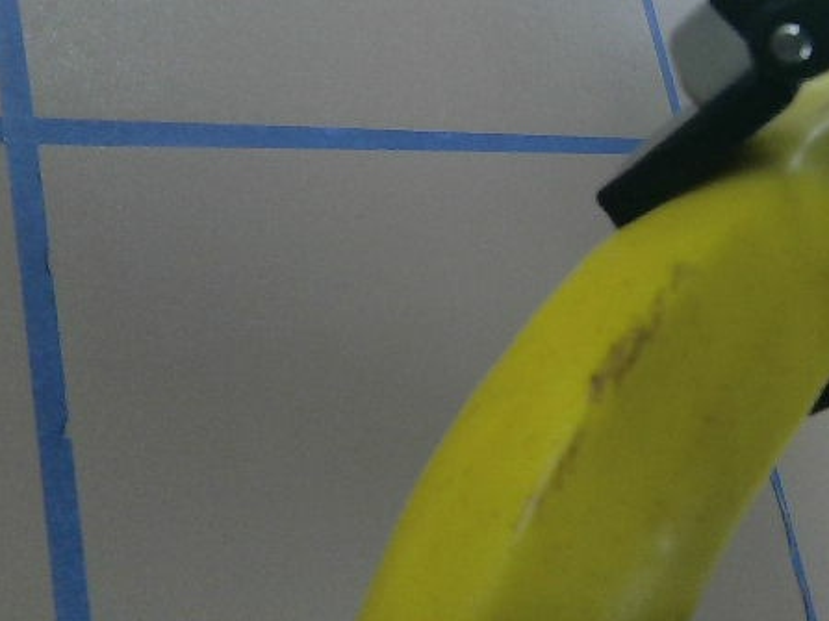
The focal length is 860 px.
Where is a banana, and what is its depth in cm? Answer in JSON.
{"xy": [577, 503], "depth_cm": 11.2}
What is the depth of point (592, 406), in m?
0.116
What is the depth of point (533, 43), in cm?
48.8
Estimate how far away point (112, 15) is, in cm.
32.9
